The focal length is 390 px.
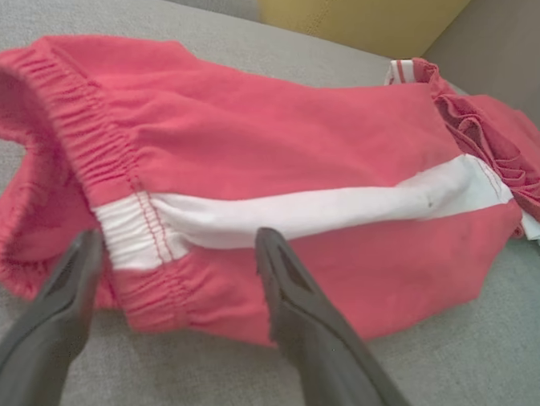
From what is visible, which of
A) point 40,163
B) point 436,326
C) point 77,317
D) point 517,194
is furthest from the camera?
point 517,194

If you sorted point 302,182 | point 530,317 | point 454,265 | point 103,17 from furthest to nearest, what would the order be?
point 530,317
point 103,17
point 454,265
point 302,182

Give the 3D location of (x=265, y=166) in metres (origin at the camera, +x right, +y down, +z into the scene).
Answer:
(-0.002, -0.012, 0.134)

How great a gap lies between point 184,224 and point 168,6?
289 millimetres

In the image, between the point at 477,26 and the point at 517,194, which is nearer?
the point at 517,194

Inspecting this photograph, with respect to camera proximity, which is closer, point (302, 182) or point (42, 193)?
point (42, 193)

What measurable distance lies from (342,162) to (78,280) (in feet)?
0.348

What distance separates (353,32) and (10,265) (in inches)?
25.86

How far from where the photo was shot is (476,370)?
22.4 centimetres

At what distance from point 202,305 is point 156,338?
0.110 ft

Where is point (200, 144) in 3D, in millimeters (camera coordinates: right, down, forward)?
(-21, -18, 120)

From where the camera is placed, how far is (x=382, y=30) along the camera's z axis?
686 mm

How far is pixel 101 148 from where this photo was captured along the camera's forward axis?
104mm

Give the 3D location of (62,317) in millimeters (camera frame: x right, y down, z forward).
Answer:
(-40, 22, 69)

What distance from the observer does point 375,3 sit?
0.633 m

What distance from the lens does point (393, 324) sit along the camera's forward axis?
17.0 centimetres

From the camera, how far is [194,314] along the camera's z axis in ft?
0.372

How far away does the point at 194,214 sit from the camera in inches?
4.36

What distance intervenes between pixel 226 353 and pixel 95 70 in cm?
11.2

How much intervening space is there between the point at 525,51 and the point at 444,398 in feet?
2.308

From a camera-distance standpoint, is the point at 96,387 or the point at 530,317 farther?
the point at 530,317

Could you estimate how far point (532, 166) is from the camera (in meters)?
0.340

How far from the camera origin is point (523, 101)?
734 millimetres
